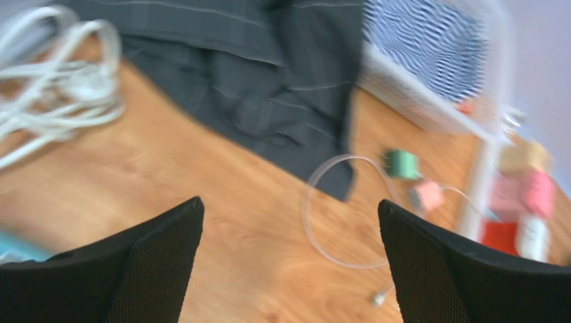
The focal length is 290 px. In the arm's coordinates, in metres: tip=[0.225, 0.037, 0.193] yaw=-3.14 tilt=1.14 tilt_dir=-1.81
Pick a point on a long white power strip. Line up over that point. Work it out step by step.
Long white power strip: pixel (68, 100)
Where the gripper would land: (210, 212)
Gap right in the image ≈ -0.140 m
Gap up in the image ≈ 0.096 m
Image right, in the arm's axes = (cos(yaw), sin(yaw)) = (cos(-3.14), sin(-3.14)) = (-1.000, -0.002)
Image up, in the arm's axes = (-sin(yaw), cos(yaw)) = (0.002, -1.000)
Move = gap right * image right + gap up * image up = -0.140 * (-1.000, -0.002) + 0.096 * (0.002, -1.000) = (0.140, -0.096) m
Goal = tip + move = (0.225, 0.037) + (0.140, -0.096) = (0.365, -0.059) m
Length of the move = sqrt(0.140^2 + (-0.096)^2) = 0.170 m
Already lined up (within 0.02 m)? 0.170 >= 0.02, so no
